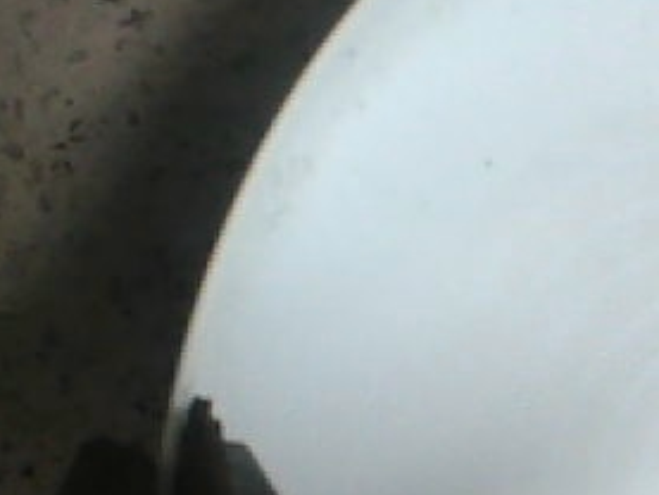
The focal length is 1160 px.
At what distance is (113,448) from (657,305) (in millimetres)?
98

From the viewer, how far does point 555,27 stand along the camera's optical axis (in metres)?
0.169

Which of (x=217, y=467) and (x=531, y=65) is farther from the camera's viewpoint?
(x=531, y=65)

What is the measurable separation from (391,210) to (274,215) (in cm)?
1.8

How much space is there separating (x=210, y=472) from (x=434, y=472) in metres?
0.058

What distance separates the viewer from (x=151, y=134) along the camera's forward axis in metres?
0.149

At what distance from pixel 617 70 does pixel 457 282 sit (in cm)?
4.0

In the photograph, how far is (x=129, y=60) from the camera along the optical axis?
149 millimetres

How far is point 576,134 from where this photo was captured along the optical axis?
175 millimetres

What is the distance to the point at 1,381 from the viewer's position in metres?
0.138

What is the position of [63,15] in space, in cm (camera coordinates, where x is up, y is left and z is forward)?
(3.0, 3.4, 14.6)

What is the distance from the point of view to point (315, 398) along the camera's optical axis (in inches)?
6.03

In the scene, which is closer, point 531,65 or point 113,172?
point 113,172

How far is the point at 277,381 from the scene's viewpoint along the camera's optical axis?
0.491 ft

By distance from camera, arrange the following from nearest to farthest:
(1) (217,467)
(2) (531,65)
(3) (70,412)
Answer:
(1) (217,467) → (3) (70,412) → (2) (531,65)

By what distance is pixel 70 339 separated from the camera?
14.2cm

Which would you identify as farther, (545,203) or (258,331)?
(545,203)

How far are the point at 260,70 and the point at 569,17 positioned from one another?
0.148 feet

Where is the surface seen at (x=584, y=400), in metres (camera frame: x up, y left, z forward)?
(-0.022, -0.037, 0.177)

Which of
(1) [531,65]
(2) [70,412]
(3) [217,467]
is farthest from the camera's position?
(1) [531,65]

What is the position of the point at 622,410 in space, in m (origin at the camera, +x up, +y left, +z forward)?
(-0.024, -0.043, 0.180)

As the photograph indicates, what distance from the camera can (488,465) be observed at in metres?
0.168

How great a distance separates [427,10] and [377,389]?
1.99 inches
